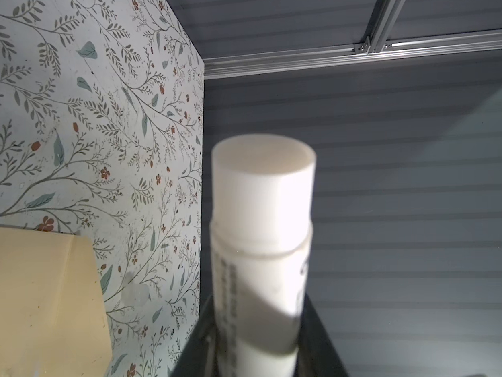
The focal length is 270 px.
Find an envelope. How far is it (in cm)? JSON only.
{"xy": [8, 329], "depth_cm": 20.9}
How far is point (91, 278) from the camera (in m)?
0.278
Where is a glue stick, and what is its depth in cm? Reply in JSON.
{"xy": [276, 211], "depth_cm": 5.5}
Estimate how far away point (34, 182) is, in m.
0.241
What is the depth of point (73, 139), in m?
0.286
